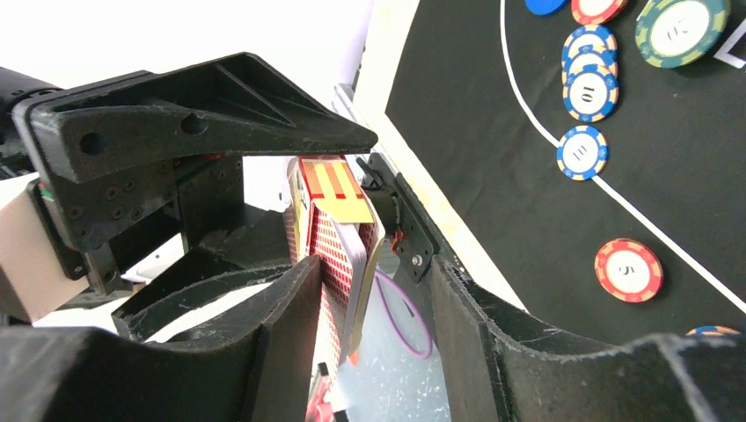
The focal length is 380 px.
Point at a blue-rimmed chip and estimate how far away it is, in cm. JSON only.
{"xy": [581, 149], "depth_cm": 27.9}
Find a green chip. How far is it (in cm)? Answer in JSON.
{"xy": [679, 24], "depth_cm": 20.6}
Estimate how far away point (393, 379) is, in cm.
57.0
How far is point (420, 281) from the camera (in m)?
0.484
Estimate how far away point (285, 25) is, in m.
0.584
